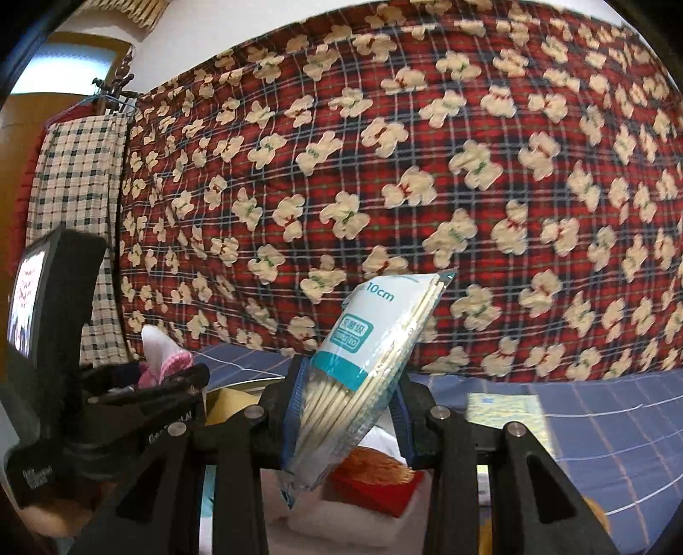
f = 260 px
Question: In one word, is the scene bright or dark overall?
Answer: Bright

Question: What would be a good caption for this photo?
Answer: A black gripper holds a clear packet of thin pale sticks in front of a red plaid floral cloth.

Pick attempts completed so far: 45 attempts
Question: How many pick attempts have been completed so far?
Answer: So far, 45 attempts have been completed.

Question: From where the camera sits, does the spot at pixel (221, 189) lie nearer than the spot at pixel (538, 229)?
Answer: No.

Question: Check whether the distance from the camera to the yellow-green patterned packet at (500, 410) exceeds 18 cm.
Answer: Yes.

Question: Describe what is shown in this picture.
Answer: A black two-fingered gripper is holding a packet above a container of assorted items on a blue cloth with pale lines, with patterned fabric hanging behind.

